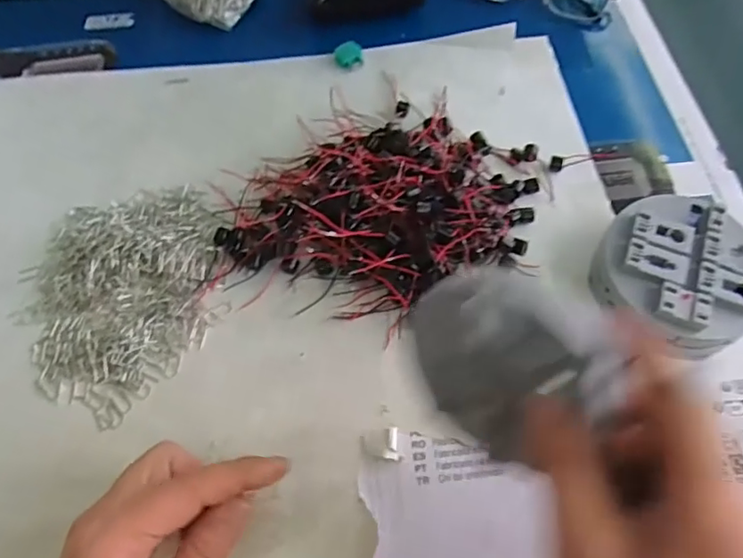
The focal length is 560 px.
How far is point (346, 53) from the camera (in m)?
0.493
